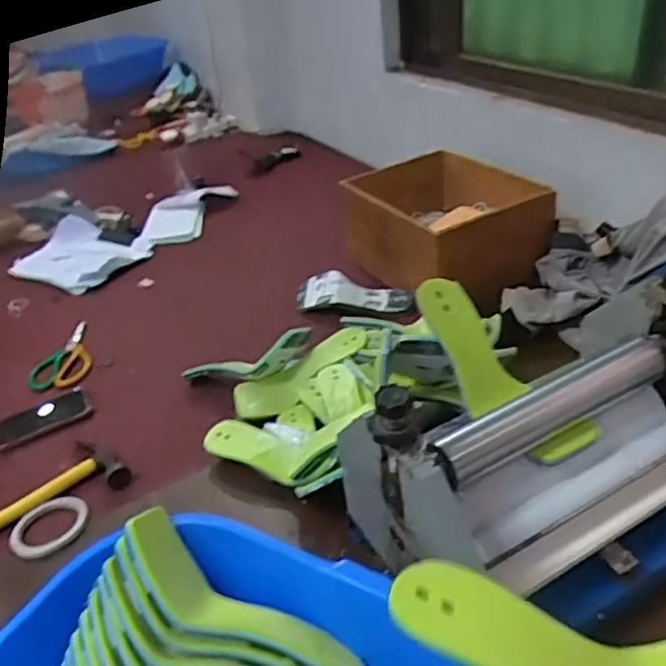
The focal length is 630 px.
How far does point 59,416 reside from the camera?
3.293 ft

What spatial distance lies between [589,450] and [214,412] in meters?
0.564

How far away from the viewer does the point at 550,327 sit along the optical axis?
98.7cm

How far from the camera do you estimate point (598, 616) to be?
0.592m

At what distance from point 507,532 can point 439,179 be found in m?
0.864

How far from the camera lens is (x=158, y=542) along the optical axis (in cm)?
54.0

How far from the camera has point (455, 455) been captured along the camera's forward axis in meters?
0.561

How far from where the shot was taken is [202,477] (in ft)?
2.799

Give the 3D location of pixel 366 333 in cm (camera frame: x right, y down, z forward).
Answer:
(5.1, 0.1, 95.0)

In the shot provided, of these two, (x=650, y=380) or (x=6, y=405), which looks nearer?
(x=650, y=380)

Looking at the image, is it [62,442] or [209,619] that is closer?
[209,619]

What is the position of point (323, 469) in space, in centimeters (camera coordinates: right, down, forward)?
(-1.1, 16.1, 75.0)

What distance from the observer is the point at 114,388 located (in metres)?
1.030

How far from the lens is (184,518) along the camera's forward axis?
22.96 inches

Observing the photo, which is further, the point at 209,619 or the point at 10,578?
the point at 10,578

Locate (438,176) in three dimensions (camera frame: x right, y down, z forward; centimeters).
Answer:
(21.4, -31.5, 127.9)

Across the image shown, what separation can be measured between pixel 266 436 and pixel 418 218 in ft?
2.319

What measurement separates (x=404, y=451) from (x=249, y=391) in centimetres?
48.1

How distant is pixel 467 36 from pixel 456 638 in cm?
126.4

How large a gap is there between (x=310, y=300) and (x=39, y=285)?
626 millimetres

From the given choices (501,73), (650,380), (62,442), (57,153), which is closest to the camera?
(650,380)

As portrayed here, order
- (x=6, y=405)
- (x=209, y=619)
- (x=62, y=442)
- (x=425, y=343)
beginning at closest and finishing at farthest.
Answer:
(x=209, y=619), (x=425, y=343), (x=62, y=442), (x=6, y=405)

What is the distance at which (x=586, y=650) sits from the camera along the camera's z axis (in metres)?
0.355
